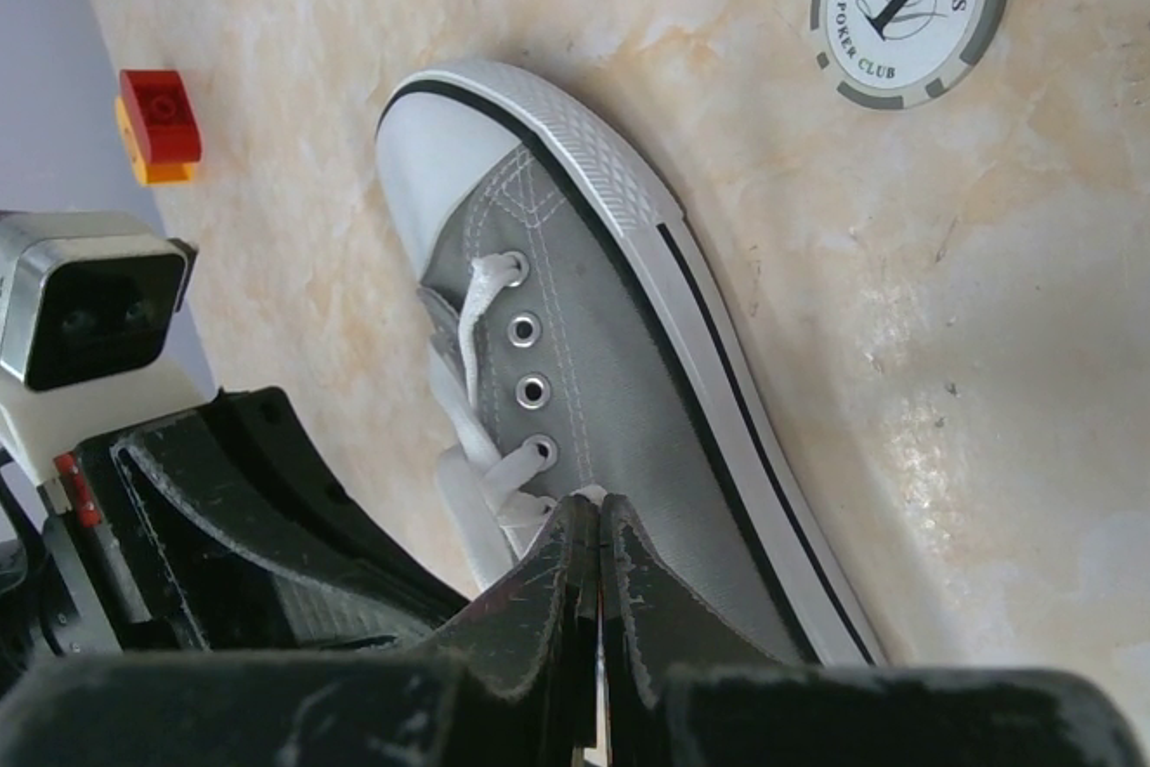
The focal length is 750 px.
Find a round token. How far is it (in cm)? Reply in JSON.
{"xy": [901, 37], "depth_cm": 14.7}
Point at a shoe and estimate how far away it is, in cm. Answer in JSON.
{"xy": [588, 377], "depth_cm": 19.3}
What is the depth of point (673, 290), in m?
0.192
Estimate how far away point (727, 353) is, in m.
0.198
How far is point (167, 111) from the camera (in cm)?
50.7
